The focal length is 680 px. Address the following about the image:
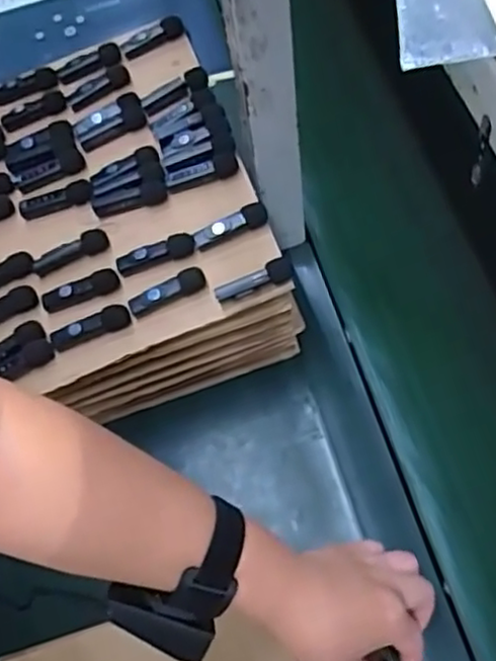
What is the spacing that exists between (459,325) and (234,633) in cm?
41.3

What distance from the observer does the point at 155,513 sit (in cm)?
37.3

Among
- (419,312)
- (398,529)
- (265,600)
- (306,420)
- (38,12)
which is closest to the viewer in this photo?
(265,600)

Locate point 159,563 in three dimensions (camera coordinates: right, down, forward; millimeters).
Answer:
(-49, 132, 385)

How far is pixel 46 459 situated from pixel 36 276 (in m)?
0.283

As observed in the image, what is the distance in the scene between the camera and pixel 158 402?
643 millimetres

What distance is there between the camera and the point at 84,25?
0.916 meters

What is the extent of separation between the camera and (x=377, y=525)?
56.2 cm

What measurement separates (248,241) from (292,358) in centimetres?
13.7

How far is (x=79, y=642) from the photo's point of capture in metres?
0.542

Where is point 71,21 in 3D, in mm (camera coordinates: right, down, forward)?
(-228, -402, 907)

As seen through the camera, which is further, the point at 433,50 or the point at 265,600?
the point at 265,600

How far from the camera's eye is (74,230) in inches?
24.30

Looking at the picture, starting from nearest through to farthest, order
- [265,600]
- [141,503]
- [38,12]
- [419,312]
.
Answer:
[141,503], [265,600], [419,312], [38,12]

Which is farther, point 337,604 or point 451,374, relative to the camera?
point 451,374

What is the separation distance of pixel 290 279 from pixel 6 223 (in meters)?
0.274

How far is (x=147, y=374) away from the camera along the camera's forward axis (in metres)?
0.588

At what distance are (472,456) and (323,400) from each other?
241mm

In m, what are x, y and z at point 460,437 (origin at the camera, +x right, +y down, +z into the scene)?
(0.245, 0.124, 0.762)

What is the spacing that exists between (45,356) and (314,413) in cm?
24.0

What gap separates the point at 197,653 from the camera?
1.399ft

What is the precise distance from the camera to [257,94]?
0.511 metres
